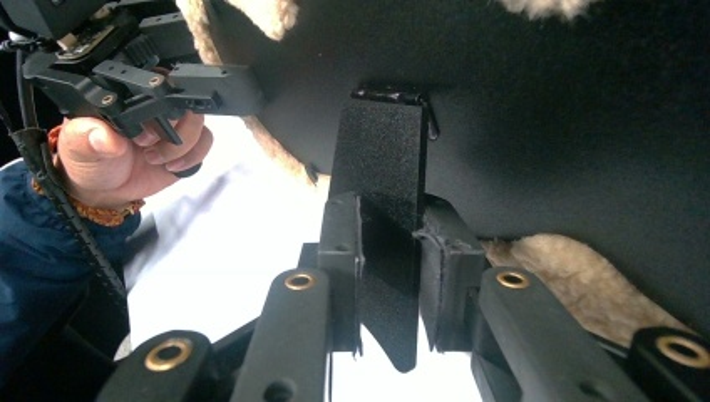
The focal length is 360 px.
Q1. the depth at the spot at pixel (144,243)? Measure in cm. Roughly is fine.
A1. 32 cm.

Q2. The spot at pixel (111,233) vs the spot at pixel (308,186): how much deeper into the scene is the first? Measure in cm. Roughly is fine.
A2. 7 cm.

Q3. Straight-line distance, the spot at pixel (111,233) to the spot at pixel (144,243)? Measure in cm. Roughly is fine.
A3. 3 cm.

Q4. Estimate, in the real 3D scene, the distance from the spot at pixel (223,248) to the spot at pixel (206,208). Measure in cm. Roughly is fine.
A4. 6 cm.

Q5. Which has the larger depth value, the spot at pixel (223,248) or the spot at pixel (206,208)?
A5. The spot at pixel (206,208).

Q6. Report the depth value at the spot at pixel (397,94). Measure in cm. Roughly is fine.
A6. 10 cm.

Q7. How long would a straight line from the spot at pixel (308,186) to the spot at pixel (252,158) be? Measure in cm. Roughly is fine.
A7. 9 cm.

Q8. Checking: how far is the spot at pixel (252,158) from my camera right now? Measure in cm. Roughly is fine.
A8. 28 cm.

